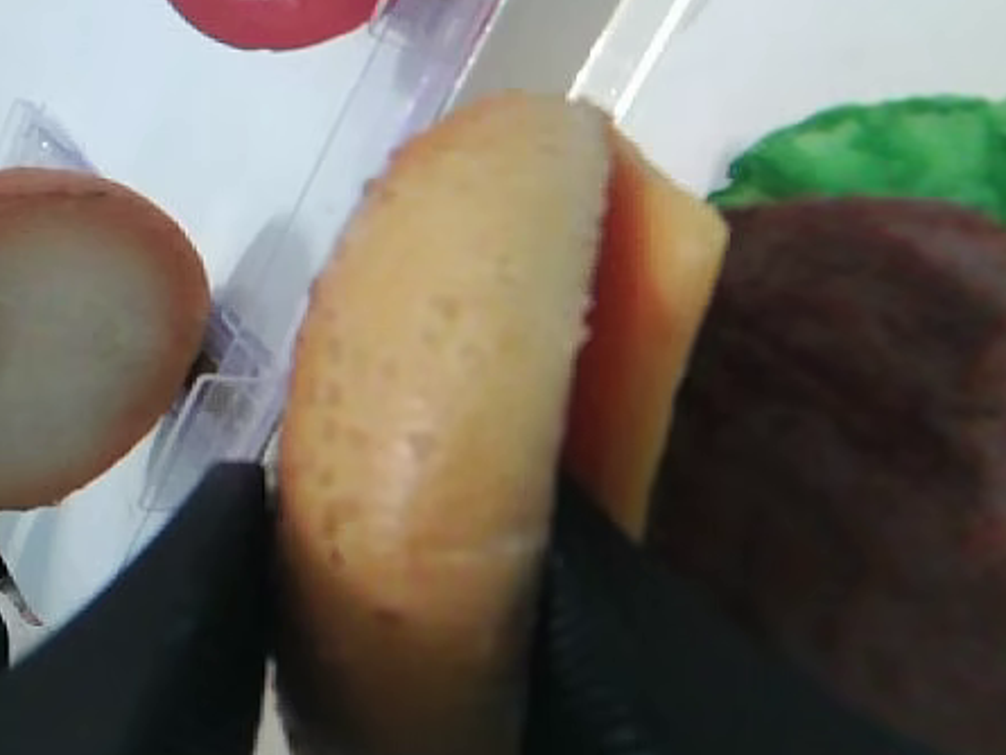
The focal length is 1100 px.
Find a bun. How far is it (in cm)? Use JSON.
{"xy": [439, 480], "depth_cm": 8.9}
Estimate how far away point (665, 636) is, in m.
0.083
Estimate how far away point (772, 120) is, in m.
0.210
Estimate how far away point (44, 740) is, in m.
0.067
